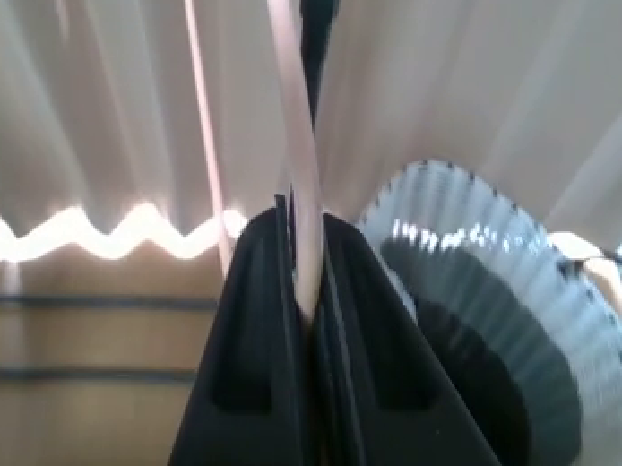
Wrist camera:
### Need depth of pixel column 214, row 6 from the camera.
811 millimeters

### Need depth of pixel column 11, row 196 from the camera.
1095 millimeters

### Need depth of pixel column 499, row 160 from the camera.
1126 millimeters

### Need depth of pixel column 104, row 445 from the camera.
973 millimeters

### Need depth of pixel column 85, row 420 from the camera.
989 millimeters

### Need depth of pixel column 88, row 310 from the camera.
1087 millimeters

